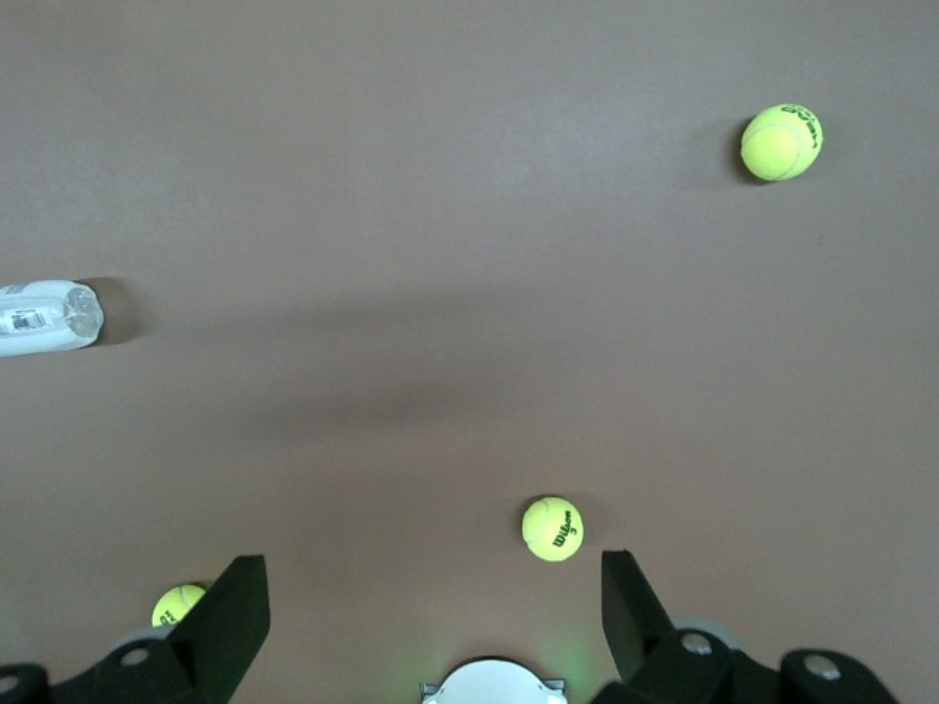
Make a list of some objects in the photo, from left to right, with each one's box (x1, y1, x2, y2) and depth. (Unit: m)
- clear plastic bottle: [0, 280, 104, 356], 0.534 m
- yellow tennis ball: [151, 584, 205, 626], 0.672 m
- yellow tennis ball: [522, 497, 584, 562], 0.615 m
- yellow tennis ball: [741, 104, 823, 182], 0.498 m

